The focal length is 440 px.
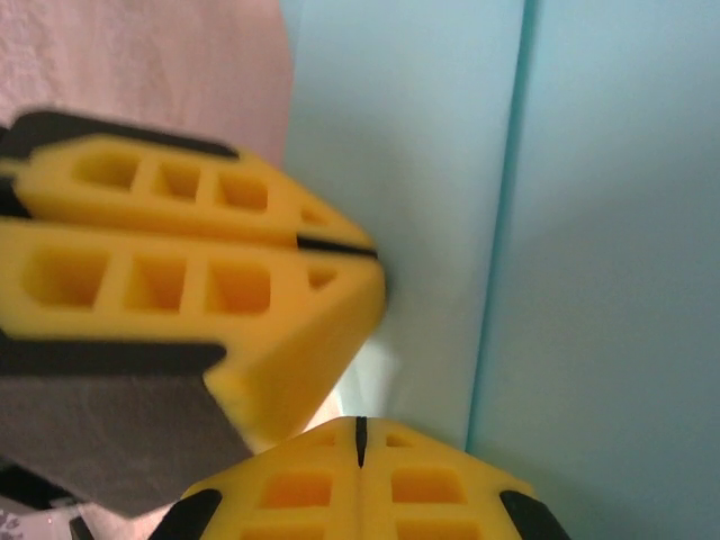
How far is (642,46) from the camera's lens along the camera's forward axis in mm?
55

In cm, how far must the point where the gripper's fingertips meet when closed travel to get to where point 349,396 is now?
1.5

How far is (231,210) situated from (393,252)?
32mm

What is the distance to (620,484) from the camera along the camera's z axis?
67 mm

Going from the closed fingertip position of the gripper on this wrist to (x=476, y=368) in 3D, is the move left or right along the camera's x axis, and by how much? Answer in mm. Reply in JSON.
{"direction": "right", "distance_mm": 21}

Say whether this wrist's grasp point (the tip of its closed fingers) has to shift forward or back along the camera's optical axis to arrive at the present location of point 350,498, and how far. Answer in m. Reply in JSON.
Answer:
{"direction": "back", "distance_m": 0.032}

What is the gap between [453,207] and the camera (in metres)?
0.08

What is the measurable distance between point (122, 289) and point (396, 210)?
0.162ft

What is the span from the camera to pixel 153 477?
0.07 meters

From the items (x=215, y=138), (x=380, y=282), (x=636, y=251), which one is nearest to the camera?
(x=636, y=251)

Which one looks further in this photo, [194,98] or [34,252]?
[194,98]

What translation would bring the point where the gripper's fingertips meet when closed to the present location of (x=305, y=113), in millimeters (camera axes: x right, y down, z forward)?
(-13, -71, 5)

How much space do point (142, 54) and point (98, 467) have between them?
141 mm

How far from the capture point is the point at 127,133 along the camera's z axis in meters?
0.08

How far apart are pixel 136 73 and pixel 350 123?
0.11m

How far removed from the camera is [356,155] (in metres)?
0.09

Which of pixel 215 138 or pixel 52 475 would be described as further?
pixel 215 138

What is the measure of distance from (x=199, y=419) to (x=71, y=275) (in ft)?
0.10

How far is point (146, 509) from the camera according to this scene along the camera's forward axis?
0.281 ft

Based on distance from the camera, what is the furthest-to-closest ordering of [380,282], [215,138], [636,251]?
[215,138] > [380,282] > [636,251]

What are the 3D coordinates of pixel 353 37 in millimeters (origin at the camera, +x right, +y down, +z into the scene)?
(-1, -46, 86)

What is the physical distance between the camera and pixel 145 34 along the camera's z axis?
0.489ft

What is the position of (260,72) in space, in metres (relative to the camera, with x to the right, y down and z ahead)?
(-0.025, -0.050, 0.110)

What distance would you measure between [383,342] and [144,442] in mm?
49

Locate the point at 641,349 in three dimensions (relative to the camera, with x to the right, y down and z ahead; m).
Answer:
(0.040, 0.010, 0.062)

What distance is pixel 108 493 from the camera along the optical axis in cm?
7.7
